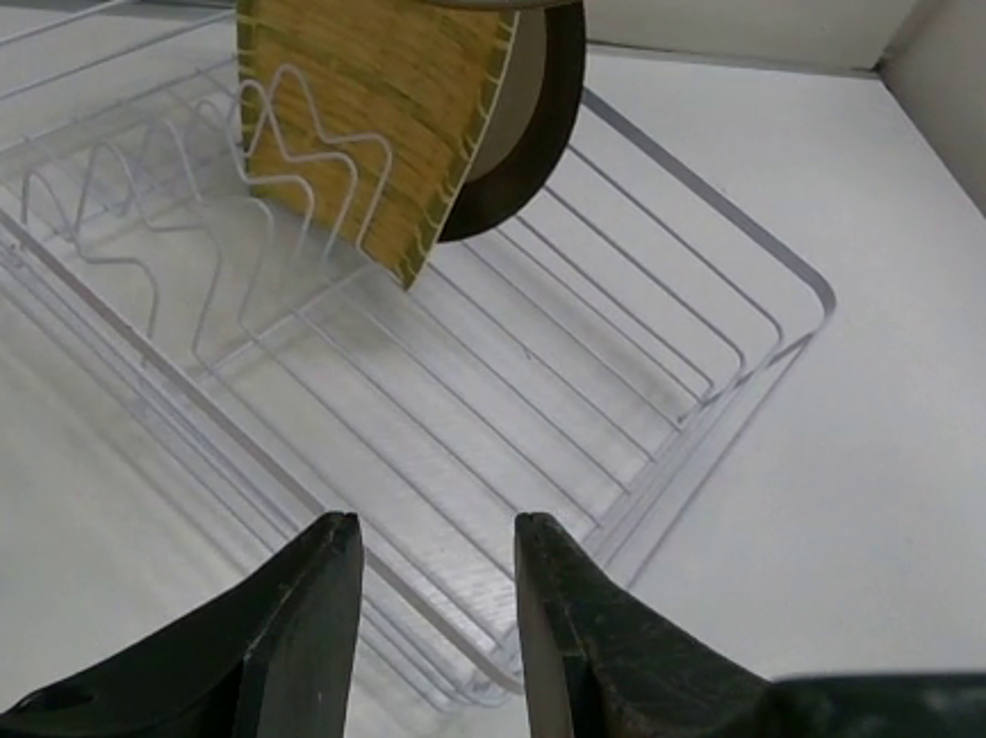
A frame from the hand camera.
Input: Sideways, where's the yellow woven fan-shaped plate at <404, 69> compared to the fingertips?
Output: left: 25 mm
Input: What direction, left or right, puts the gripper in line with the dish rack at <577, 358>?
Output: right
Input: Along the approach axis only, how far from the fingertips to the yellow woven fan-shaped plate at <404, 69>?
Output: 339 mm
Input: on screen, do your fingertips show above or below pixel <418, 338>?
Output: below
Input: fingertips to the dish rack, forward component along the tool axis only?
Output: 299 mm
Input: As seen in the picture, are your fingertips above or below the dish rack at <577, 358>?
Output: below
